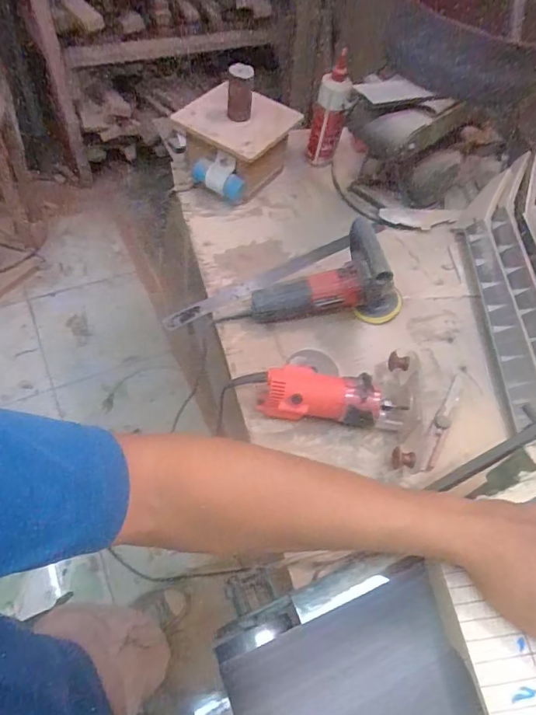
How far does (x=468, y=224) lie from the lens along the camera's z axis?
97.5 centimetres

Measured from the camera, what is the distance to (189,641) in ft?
3.749

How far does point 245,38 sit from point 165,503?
1979mm

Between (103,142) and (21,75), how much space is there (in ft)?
1.141

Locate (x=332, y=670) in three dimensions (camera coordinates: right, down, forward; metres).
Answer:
(0.046, 0.223, 0.339)

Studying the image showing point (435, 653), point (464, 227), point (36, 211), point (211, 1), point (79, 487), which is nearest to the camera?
point (79, 487)

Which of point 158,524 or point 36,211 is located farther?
point 36,211

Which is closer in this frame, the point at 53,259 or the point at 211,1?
the point at 211,1

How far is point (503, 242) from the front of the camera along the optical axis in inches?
36.95

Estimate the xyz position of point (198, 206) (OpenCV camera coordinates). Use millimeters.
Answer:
(-144, -313, 982)

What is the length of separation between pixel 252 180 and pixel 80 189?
1.358 meters

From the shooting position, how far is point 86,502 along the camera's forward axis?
0.251 metres

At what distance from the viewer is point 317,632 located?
35.1 centimetres

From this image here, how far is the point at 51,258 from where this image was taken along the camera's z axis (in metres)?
1.822

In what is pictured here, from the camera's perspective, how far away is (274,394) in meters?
0.703

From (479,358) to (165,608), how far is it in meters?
0.959

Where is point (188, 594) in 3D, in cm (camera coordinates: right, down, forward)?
(-20.2, 60.3, 120.6)

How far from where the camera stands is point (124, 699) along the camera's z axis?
0.527 meters

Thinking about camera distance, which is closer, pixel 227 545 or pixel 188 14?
pixel 227 545

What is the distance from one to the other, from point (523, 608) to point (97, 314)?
158.7 cm

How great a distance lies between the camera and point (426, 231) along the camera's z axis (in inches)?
40.03

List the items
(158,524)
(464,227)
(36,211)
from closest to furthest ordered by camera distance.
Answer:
(158,524) → (464,227) → (36,211)

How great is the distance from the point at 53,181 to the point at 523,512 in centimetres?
216.2
